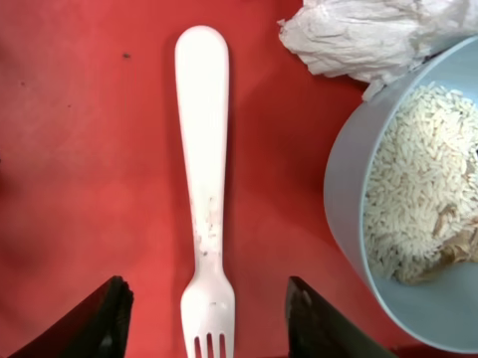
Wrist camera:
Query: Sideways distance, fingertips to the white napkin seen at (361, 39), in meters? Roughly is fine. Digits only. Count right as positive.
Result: 0.06
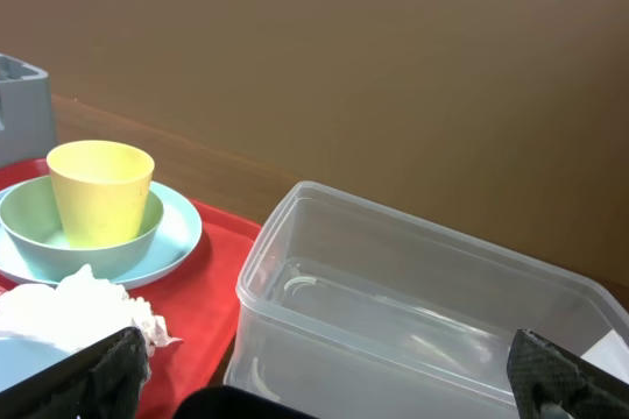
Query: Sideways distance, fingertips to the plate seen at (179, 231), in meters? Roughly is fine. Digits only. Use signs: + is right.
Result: -0.15
